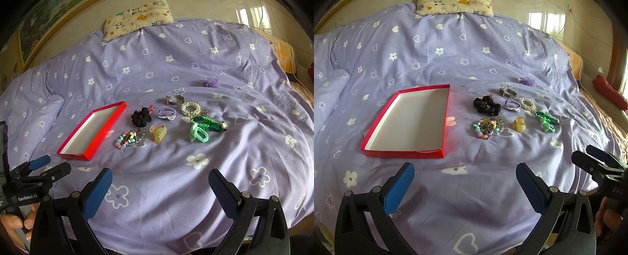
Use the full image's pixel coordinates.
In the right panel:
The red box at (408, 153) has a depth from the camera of 20 centimeters.
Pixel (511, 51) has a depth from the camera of 52 centimeters.
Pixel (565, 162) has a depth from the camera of 19 centimeters.
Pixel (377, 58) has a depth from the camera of 42 centimeters.
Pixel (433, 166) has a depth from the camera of 21 centimeters.
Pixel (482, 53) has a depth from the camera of 55 centimeters.
